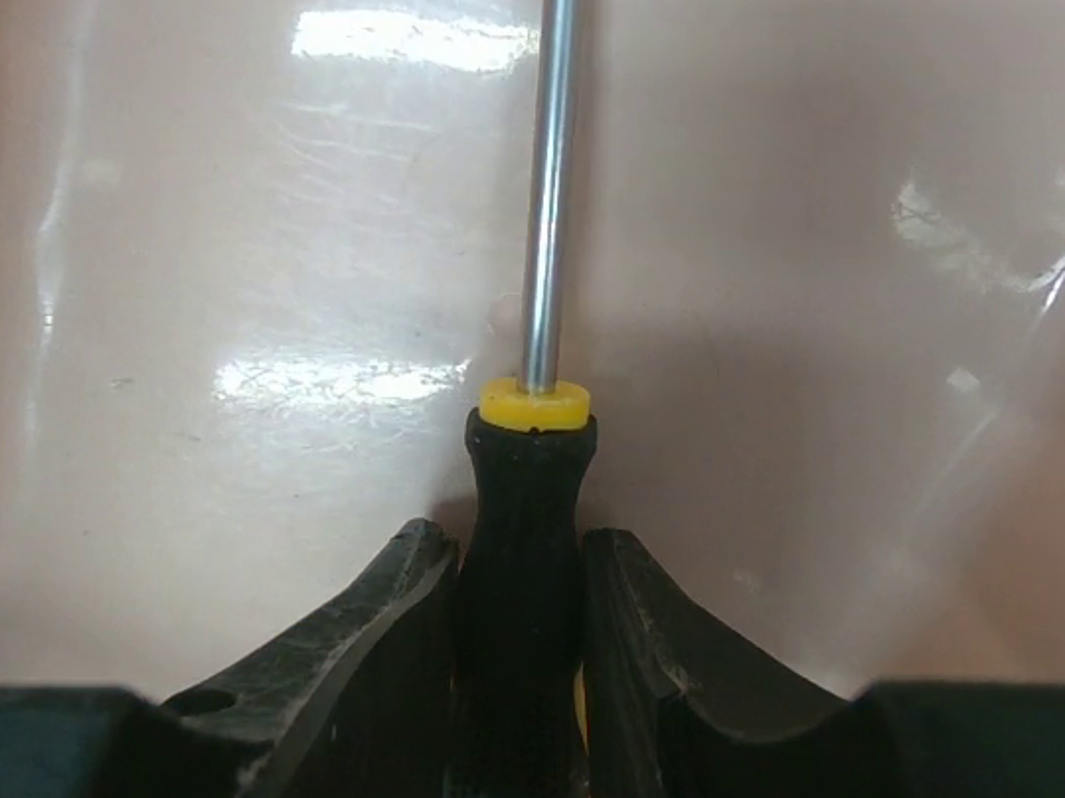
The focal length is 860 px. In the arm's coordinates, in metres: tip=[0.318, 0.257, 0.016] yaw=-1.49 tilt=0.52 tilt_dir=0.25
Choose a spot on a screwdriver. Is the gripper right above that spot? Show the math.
Screwdriver: at (516, 771)
Going straight down, the gripper lands at: (519, 544)
Error right in the image ≈ 0.003 m
Error up in the image ≈ -0.025 m
Image right, in the arm's axes = (cos(yaw), sin(yaw)) = (cos(-1.49), sin(-1.49)) = (0.081, -0.997)
Image up, in the arm's axes = (-sin(yaw), cos(yaw)) = (0.997, 0.081)
Move = error right * image right + error up * image up = 0.003 * (0.081, -0.997) + (-0.025) * (0.997, 0.081) = (-0.025, -0.005) m
Target = tip + move = (0.318, 0.257) + (-0.025, -0.005) = (0.293, 0.252) m
Distance to move = sqrt((-0.025)^2 + (-0.005)^2) = 0.025 m
Lined up (within 0.02 m)? 0.025 >= 0.02, so no
